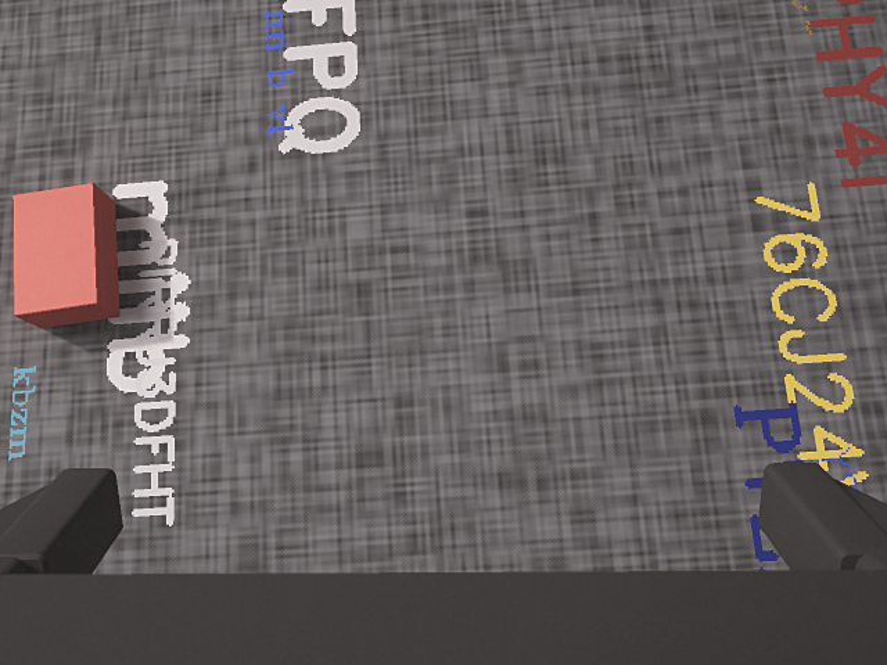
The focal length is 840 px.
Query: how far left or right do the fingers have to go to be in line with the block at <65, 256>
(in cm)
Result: Left by 11.2 cm.
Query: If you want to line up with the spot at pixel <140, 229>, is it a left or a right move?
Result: Left.
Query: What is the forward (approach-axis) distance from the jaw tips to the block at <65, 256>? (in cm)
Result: Approx. 13.8 cm.
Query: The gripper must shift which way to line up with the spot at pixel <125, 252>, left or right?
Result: Left.
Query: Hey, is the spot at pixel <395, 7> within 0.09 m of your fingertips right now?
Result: No.
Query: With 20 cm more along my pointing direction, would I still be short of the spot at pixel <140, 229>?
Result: No.
